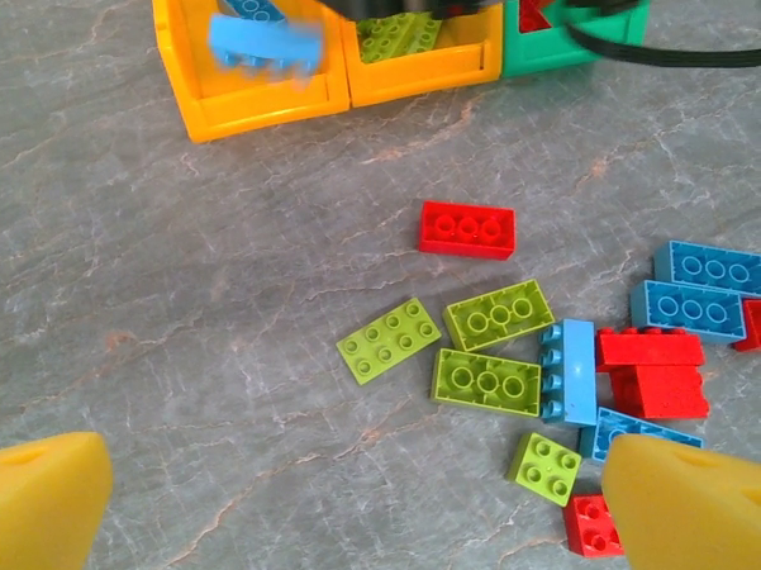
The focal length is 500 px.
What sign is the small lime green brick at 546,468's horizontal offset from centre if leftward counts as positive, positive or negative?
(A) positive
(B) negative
B
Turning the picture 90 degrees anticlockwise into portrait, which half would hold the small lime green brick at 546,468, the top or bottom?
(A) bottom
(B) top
B
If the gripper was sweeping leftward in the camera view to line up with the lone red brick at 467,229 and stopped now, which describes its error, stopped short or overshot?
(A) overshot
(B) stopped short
A
